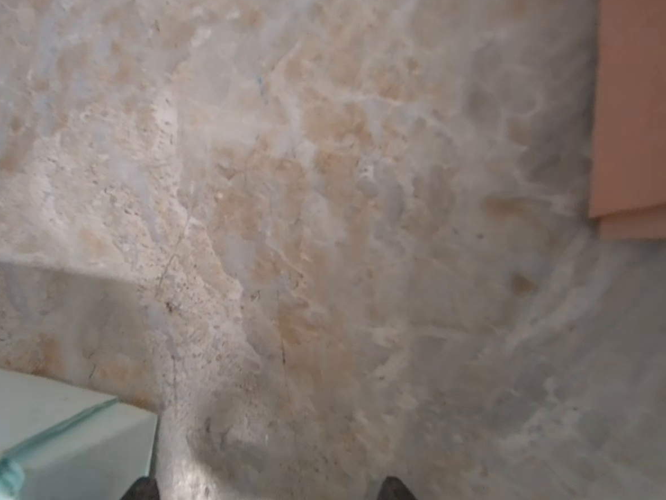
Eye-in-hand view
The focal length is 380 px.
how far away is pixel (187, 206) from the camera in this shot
Around 10.3 cm.

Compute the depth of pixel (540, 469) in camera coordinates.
Around 9.9 cm.

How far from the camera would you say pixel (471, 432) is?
Around 9.9 cm.

